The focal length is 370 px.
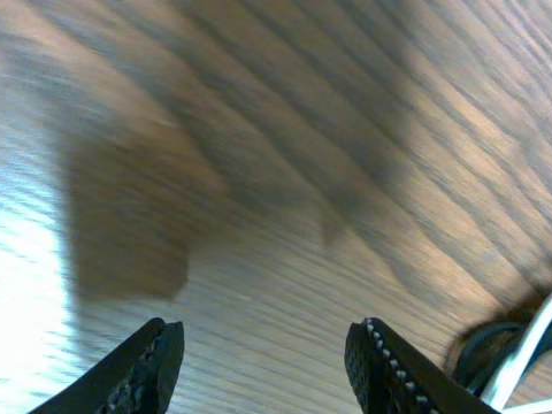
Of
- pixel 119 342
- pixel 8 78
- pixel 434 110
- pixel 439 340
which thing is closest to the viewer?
pixel 8 78

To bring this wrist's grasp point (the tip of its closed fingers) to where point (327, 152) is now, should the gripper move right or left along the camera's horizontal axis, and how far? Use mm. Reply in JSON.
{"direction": "right", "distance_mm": 19}

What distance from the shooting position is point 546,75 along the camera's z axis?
142 millimetres

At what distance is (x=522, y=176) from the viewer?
148 millimetres

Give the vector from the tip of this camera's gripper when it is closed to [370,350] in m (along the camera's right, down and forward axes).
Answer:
(0.025, -0.001, -0.009)

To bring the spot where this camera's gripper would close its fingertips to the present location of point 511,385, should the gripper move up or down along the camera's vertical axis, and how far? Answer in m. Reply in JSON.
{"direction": "down", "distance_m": 0.037}

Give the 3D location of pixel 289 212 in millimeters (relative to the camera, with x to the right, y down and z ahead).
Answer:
(4, 2, 117)

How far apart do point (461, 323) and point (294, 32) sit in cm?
12.8

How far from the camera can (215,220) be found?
109mm

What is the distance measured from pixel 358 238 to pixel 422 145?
0.128 ft

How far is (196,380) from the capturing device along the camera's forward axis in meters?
0.117

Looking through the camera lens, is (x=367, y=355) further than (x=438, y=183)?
No

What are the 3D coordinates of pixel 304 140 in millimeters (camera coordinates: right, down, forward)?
(8, -20, 114)

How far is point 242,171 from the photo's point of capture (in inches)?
4.29

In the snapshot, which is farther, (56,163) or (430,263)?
(430,263)

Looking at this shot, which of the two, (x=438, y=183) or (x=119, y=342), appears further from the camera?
(x=438, y=183)

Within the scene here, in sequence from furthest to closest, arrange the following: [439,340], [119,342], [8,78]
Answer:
[439,340], [119,342], [8,78]

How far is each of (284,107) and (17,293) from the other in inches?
3.48

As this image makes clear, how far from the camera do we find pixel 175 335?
99 millimetres

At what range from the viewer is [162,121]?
99mm

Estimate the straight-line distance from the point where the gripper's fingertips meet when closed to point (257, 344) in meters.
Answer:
0.029

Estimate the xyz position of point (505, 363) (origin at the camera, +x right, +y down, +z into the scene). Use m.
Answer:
(0.091, 0.062, 0.148)

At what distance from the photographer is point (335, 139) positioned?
11.7 centimetres

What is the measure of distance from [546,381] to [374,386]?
0.486ft

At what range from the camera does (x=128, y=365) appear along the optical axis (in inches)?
2.73

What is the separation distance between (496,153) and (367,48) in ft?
0.218

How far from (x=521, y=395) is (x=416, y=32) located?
16.7 centimetres
